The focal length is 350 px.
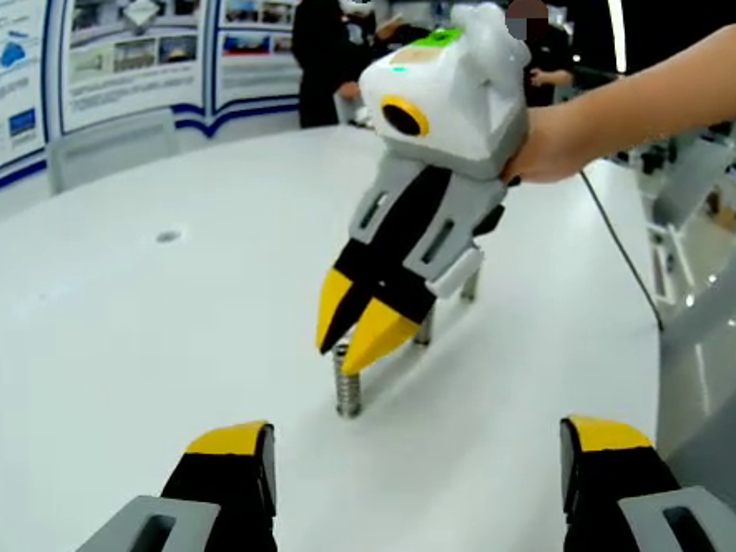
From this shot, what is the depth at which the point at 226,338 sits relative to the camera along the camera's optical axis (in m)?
0.290

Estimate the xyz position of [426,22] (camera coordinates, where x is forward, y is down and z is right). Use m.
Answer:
(2.177, -1.948, 0.391)

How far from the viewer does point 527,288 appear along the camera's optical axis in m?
0.372

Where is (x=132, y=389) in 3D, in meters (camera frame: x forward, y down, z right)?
(0.227, 0.092, -0.192)

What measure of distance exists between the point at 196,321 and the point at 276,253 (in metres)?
0.145

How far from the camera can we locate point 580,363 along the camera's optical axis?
0.268 meters

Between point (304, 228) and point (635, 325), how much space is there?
1.444ft

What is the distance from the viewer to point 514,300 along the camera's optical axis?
1.157ft

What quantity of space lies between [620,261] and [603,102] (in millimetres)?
366

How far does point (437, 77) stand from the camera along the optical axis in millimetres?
128

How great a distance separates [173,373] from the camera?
25.0cm

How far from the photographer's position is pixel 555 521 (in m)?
0.152

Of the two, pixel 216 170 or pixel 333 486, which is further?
pixel 216 170

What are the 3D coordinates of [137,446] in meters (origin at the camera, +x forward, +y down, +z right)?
(0.187, 0.119, -0.165)

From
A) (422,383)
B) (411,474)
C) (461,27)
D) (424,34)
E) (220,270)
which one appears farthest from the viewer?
(424,34)

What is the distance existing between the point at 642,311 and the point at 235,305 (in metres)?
0.457

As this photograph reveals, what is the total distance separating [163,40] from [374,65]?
218.3 cm

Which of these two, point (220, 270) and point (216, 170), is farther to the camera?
point (216, 170)

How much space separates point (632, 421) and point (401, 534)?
199mm

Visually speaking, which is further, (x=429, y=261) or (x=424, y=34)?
(x=424, y=34)

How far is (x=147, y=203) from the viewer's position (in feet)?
1.857

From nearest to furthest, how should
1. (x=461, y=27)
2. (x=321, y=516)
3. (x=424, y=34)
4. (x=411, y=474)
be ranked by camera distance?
(x=461, y=27) < (x=321, y=516) < (x=411, y=474) < (x=424, y=34)

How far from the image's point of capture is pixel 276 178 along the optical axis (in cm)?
68.3
